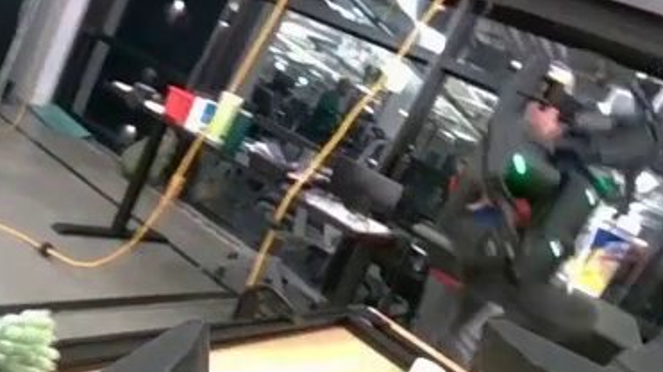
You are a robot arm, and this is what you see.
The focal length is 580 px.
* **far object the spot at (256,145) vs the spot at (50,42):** The spot at (50,42)
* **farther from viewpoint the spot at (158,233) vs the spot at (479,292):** The spot at (158,233)
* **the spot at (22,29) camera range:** 4.3 meters
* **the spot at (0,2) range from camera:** 4.2 meters
